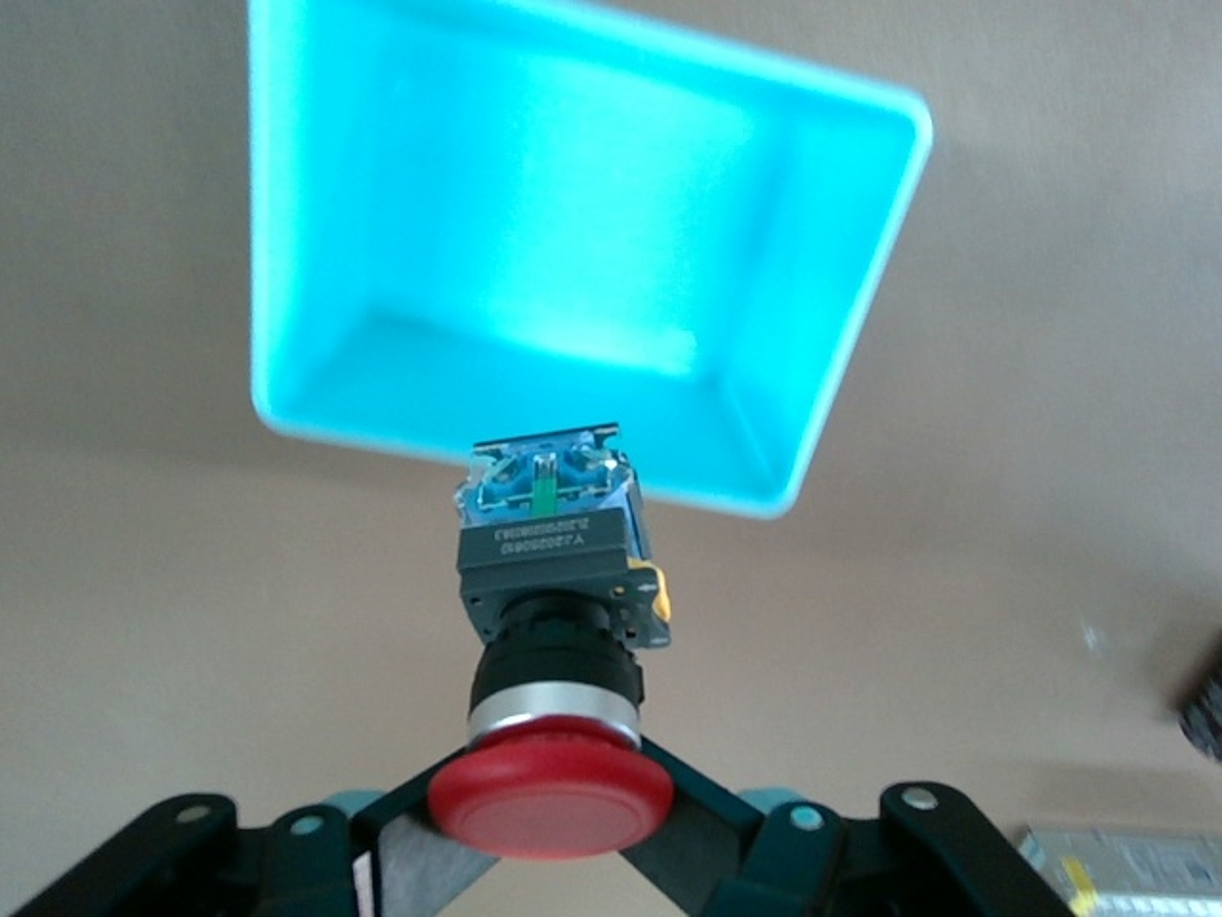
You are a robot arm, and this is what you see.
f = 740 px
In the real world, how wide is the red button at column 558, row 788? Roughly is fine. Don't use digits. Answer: four centimetres
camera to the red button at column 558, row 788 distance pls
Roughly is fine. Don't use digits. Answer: ten centimetres
